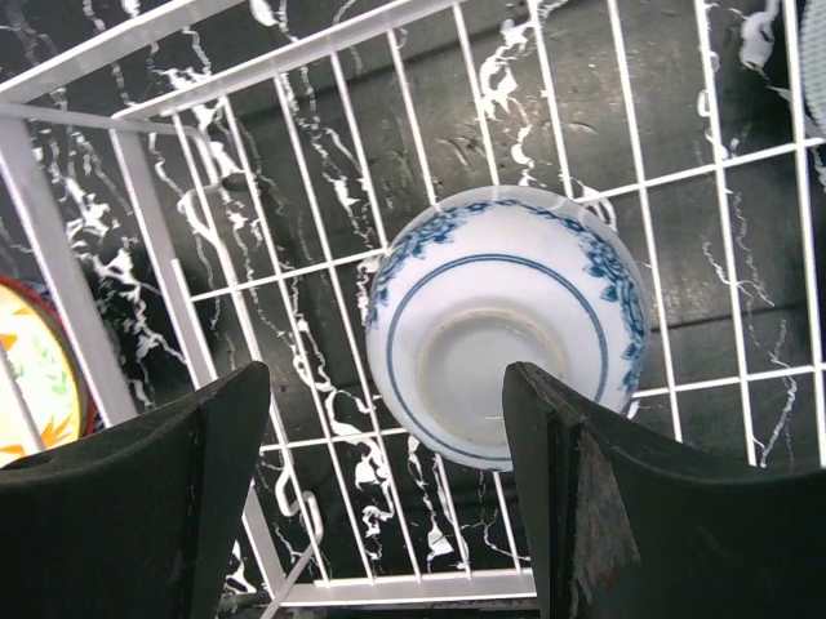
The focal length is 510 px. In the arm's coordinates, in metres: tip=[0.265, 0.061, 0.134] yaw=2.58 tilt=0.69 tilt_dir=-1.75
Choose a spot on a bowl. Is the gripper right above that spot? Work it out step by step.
Bowl: pixel (503, 276)
Going straight down, the gripper lands at: (414, 342)
Error right in the picture ≈ 0.030 m
Error up in the picture ≈ 0.025 m
Picture right, in the arm's axes = (cos(yaw), sin(yaw)) = (cos(2.58), sin(2.58)) = (-0.846, 0.533)
Picture up, in the arm's axes = (-sin(yaw), cos(yaw)) = (-0.533, -0.846)
Move = error right × picture right + error up × picture up = 0.030 × (-0.846, 0.533) + 0.025 × (-0.533, -0.846) = (-0.039, -0.005) m
Goal = tip + move = (0.265, 0.061) + (-0.039, -0.005) = (0.226, 0.056) m
Length of the move = √((-0.039)² + (-0.005)²) = 0.039 m
Lined up (within 0.02 m)? 0.039 ≥ 0.02, so no
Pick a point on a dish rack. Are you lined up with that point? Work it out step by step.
Dish rack: pixel (27, 183)
Going straight down, the gripper lands at: (414, 342)
Error right in the picture ≈ -0.138 m
Error up in the picture ≈ 0.052 m
Picture right, in the arm's axes = (cos(yaw), sin(yaw)) = (cos(2.58), sin(2.58)) = (-0.846, 0.533)
Picture up, in the arm's axes = (-sin(yaw), cos(yaw)) = (-0.533, -0.846)
Move = error right × picture right + error up × picture up = -0.138 × (-0.846, 0.533) + 0.052 × (-0.533, -0.846) = (0.089, -0.118) m
Goal = tip + move = (0.265, 0.061) + (0.089, -0.118) = (0.354, -0.057) m
Length of the move = √(0.089² + (-0.118)²) = 0.148 m
Lined up (within 0.02 m)? 0.148 ≥ 0.02, so no
